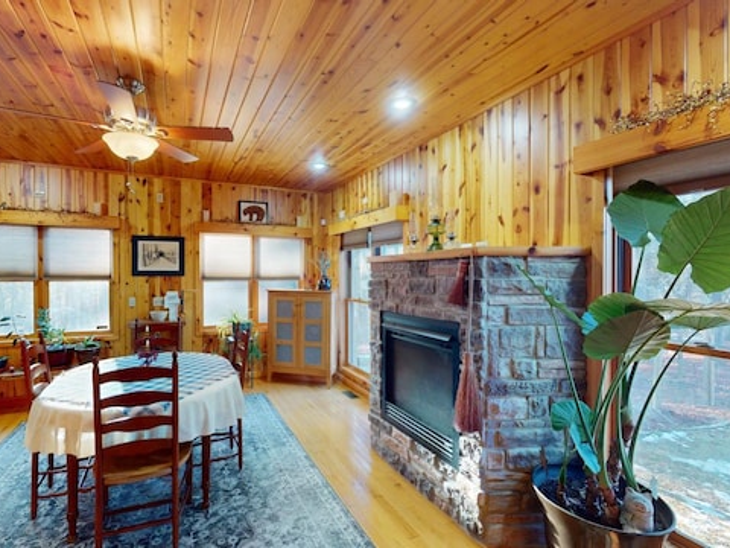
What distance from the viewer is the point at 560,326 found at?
7.54 feet

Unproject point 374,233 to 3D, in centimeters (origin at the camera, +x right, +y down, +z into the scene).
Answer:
(9, -47, 458)

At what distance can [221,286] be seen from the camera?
5.18 metres

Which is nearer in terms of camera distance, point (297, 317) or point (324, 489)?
point (324, 489)

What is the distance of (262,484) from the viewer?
104 inches

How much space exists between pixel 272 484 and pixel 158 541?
0.78 meters

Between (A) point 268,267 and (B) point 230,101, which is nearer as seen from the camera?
(B) point 230,101

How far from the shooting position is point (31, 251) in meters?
4.08

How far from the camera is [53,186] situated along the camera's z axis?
4142 millimetres

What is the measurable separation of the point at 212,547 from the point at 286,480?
0.75 metres

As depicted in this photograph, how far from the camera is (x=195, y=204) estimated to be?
4910mm

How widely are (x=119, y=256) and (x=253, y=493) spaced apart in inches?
136

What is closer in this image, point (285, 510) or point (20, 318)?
point (285, 510)

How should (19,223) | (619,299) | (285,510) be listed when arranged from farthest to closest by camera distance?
(19,223)
(285,510)
(619,299)

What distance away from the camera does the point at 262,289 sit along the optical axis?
17.8 ft

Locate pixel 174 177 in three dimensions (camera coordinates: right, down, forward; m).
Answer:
(-2.45, -1.23, 4.73)

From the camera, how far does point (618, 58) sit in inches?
86.2

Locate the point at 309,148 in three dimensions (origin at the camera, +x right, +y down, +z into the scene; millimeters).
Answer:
(-564, -1230, 3774)

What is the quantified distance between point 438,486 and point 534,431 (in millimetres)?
733

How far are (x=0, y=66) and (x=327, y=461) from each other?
343 cm

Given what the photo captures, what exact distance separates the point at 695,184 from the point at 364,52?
1759 mm

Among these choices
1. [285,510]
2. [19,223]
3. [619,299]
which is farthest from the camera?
[19,223]

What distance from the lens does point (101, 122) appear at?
292 centimetres
